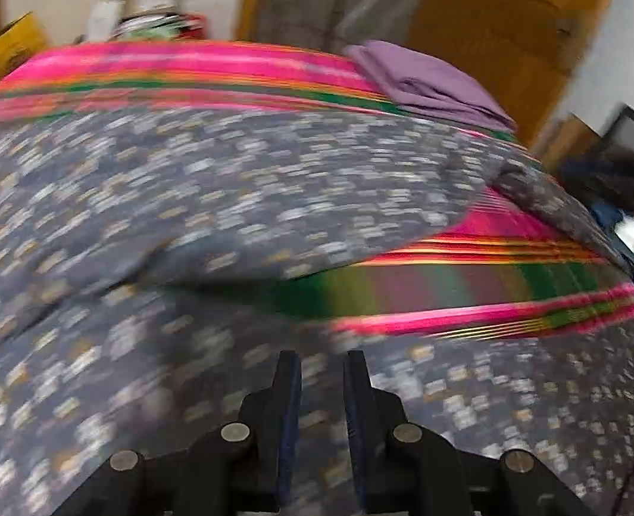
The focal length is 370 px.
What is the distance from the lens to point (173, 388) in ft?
0.44

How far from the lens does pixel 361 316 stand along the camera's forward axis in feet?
0.63

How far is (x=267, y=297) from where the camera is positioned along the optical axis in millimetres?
185

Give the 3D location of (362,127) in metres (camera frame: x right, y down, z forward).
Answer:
(0.044, -0.127, 0.337)

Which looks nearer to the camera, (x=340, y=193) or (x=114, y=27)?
(x=340, y=193)

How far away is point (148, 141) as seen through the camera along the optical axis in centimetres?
24.6

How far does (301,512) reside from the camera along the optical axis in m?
0.11

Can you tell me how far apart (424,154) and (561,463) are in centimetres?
27.6

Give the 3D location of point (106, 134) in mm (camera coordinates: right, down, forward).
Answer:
(-165, -97, 241)

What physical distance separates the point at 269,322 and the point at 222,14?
1314 millimetres

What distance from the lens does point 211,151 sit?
0.832 ft

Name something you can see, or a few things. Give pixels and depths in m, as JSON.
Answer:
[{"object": "plaid bed cover", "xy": [477, 288], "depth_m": 0.228}]

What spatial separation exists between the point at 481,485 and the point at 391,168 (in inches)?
10.27

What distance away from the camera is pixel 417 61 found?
19.03 inches

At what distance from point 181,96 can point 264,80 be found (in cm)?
10.8

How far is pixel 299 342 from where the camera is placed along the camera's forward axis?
16.4 centimetres

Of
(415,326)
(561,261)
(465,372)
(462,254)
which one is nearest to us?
(465,372)

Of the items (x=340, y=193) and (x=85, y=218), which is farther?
(x=340, y=193)
